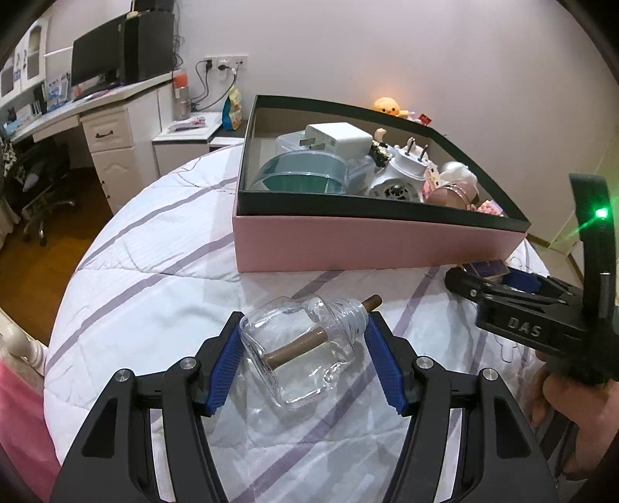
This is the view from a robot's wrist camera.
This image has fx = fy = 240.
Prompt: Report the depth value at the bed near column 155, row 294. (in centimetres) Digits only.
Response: 12.3

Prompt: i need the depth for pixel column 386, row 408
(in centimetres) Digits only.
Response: 10.1

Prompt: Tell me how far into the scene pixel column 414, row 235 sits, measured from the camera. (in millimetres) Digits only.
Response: 143

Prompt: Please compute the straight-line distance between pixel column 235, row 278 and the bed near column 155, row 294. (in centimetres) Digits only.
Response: 5.3

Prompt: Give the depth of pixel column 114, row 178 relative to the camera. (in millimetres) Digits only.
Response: 822

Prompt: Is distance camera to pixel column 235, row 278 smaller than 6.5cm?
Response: no

